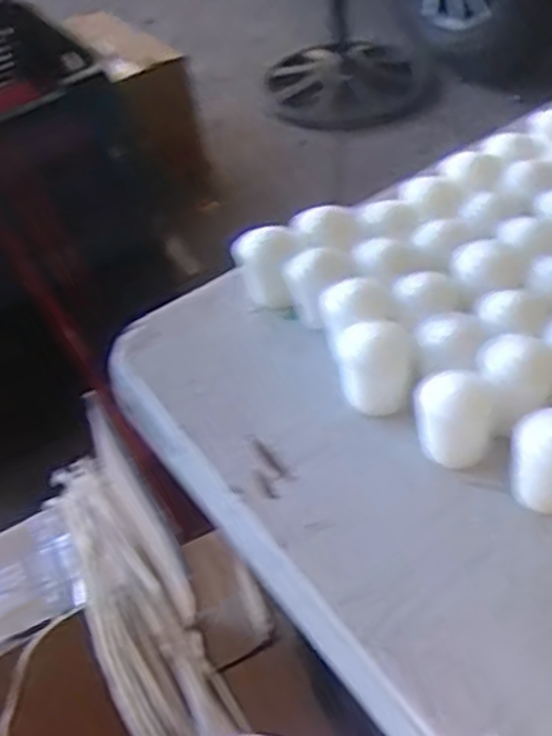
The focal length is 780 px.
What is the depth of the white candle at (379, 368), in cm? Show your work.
Endpoints: (375, 320), (374, 416)
Real size ≈ 5.2 cm
Size in the image = √((375 − 374)² + (416 − 320)²) = 96 px
Distance = focal length × real size ÷ size in the image = 780 × 5.2 ÷ 96 = 42.2 cm
